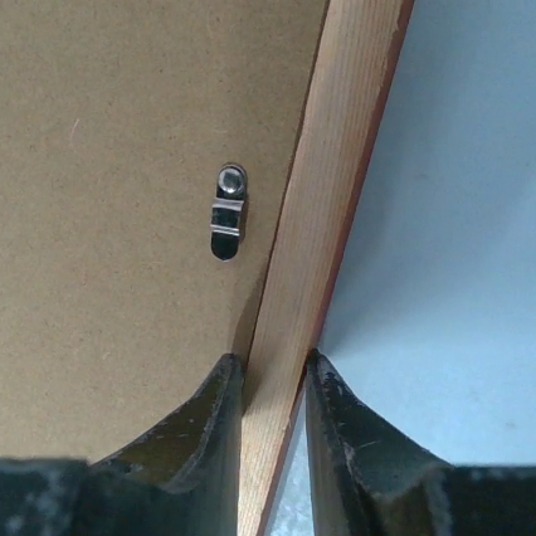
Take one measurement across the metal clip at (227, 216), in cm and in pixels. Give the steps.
Physical span ≈ 2.5 cm
Edge pixels: (224, 260), (231, 164)
Span in the image = √((231 - 224)² + (260 - 164)²) = 96 px
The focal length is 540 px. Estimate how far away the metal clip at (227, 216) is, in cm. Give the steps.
Depth = focal length × physical span / span in the image = 540 × 2.5 / 96 = 14.1 cm
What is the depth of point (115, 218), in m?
0.151
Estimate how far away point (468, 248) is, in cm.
13.1
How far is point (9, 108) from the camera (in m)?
0.148
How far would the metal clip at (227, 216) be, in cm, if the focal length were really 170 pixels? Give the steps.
Depth = focal length × physical span / span in the image = 170 × 2.5 / 96 = 4.4 cm
